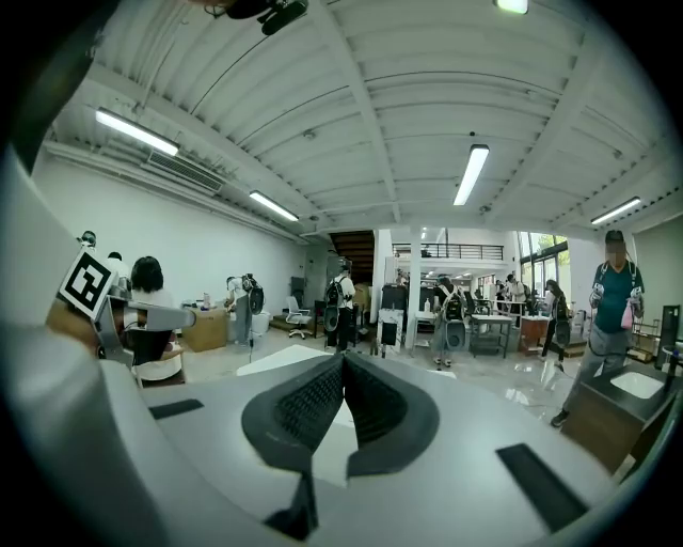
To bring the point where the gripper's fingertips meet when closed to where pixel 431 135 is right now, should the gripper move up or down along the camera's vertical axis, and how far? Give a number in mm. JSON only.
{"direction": "up", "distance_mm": 1684}

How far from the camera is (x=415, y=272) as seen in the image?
330.7 cm

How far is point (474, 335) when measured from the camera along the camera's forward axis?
2.662 m

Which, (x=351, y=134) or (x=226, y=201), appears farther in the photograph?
(x=226, y=201)

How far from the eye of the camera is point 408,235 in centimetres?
430.1

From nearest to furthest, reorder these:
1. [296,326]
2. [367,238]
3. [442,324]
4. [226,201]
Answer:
[442,324] → [226,201] → [296,326] → [367,238]

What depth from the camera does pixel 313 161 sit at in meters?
2.087

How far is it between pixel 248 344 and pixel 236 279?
4.133 feet

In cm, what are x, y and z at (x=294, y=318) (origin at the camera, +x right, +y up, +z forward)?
(-114.4, -103.0, 353.7)

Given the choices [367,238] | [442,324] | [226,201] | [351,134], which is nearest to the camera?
[351,134]

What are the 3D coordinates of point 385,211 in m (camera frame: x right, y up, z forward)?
(0.977, 1.470, 3.532)

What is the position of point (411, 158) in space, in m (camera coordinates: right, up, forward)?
(0.932, 1.593, 1.841)

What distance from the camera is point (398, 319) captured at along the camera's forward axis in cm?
291.5

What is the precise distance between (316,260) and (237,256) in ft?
8.577

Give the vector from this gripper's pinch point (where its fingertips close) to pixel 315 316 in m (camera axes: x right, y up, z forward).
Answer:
(-0.663, -0.953, 3.582)

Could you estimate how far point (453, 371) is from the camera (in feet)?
6.558

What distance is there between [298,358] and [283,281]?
3.856m

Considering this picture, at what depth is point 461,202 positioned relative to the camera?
2.100 metres

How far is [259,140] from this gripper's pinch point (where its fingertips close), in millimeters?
2593

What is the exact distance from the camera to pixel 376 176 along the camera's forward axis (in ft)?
7.740

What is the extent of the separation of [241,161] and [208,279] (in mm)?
2413

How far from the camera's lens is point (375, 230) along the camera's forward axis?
4103mm

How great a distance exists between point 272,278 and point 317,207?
7.760 ft

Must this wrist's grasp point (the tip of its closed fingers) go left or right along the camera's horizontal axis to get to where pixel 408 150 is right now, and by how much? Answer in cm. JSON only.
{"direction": "right", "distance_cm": 84.5}

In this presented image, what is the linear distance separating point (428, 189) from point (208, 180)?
12.303 ft

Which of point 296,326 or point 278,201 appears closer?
point 278,201
